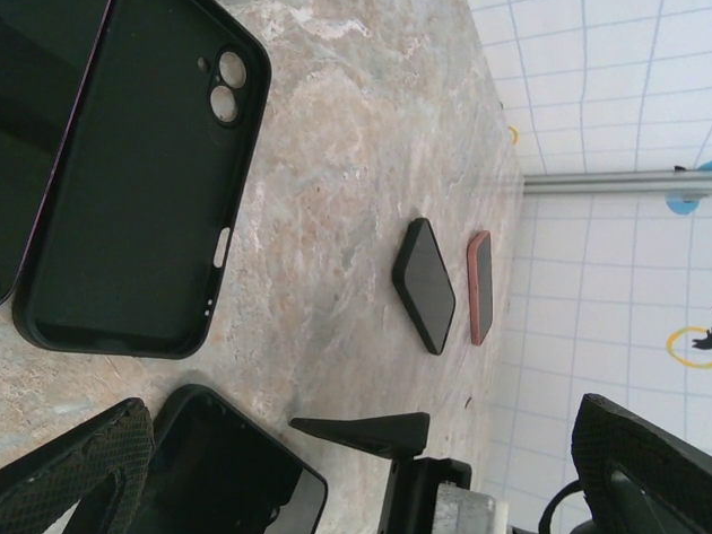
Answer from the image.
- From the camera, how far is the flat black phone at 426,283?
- 41.3 centimeters.
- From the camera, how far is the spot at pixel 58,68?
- 13.7 centimeters.
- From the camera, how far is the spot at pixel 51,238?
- 14.3 centimeters.
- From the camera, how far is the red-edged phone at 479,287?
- 57.8 centimeters.
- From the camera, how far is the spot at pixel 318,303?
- 28.4 centimeters.
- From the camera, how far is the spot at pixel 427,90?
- 41.8 centimeters.
